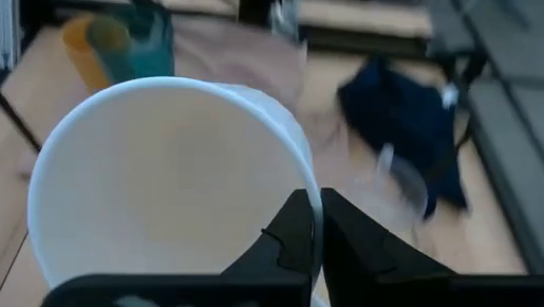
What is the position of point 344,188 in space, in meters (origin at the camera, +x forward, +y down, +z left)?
(0.460, 0.047, -0.098)

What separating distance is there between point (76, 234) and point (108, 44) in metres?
0.32

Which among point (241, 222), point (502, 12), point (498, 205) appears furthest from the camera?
point (502, 12)

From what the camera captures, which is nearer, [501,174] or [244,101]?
[244,101]

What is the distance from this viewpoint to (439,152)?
1.570 feet

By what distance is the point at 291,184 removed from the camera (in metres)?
0.12

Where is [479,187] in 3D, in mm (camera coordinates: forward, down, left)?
(480, 49, -296)

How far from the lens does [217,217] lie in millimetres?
131

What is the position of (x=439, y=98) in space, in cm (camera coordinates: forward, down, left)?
(51.9, -8.4, -26.0)

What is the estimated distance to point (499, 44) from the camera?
6.946 ft

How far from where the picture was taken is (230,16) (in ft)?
2.03

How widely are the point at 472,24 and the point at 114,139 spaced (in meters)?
2.68

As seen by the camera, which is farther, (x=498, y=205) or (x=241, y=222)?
(x=498, y=205)

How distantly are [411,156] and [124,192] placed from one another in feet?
1.41

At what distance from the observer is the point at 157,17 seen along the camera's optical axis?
0.39 metres

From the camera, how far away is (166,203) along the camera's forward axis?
0.422 feet

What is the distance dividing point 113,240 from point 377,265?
95 millimetres

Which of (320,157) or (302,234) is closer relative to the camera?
(302,234)

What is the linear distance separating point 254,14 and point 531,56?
2.27 m

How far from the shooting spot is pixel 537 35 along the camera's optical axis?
223.6 cm

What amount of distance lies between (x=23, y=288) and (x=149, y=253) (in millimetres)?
268

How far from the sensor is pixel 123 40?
38.0cm

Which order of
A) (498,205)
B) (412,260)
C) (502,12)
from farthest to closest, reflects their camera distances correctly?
1. (502,12)
2. (498,205)
3. (412,260)
